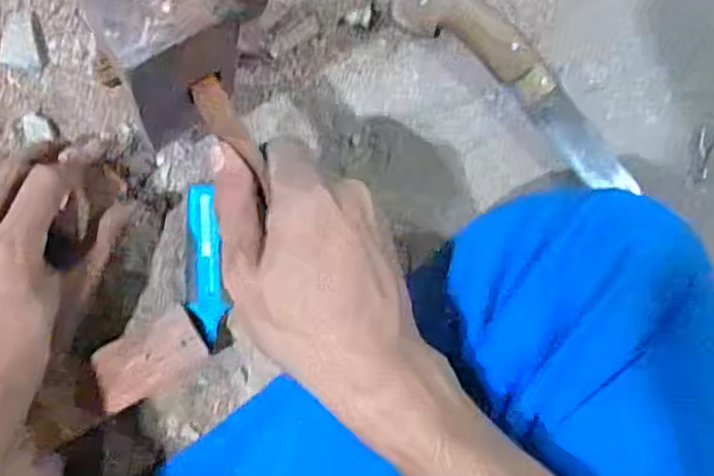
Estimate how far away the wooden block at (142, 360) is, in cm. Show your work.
Opposite edges: (99, 390), (200, 334)
Actual size ~ 6.9 cm
Size in the image = sqrt((200 - 99)**2 + (390 - 334)**2) = 115 px
Focal length ~ 670 px
Distance = focal length * actual size / size in the image = 670 * 6.9 / 115 = 40.2 cm
